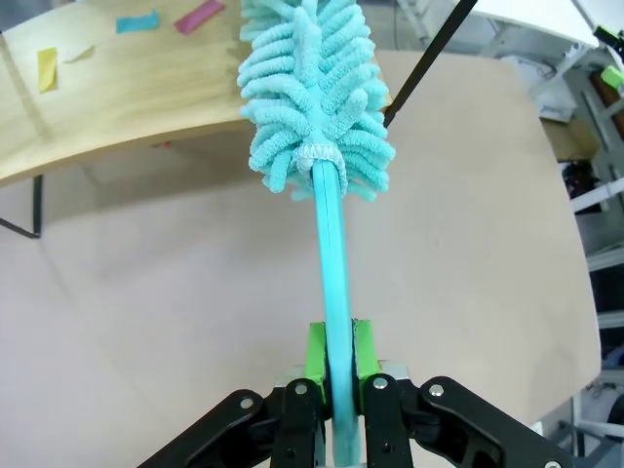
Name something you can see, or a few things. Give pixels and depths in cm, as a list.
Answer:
- shelf (118, 97): 23.0 cm
- yellow scrap (48, 68): 22.4 cm
- blue scrap (137, 21): 24.8 cm
- teal duster (317, 88): 12.7 cm
- pink scrap (200, 15): 26.0 cm

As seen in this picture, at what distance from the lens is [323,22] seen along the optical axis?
0.426 feet

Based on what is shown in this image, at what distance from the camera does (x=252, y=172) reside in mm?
409

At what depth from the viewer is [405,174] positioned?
446 mm

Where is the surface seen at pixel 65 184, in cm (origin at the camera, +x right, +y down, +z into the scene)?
(-31.3, -6.9, 36.2)

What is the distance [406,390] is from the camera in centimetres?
10.0

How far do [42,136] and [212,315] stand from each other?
24.7 centimetres

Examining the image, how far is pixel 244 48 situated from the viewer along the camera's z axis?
10.18 inches

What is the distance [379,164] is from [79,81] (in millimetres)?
260

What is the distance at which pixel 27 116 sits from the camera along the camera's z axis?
21.3cm

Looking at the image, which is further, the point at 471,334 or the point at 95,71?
the point at 471,334

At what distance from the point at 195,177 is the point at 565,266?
56.1 centimetres

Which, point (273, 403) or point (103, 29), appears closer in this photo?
point (273, 403)

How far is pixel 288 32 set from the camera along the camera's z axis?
129mm

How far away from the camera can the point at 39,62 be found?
0.22 meters

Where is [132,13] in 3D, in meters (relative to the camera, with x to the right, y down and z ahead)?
(-0.171, -0.211, 0.249)

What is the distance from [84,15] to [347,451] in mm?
402

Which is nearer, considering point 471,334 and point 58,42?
point 58,42
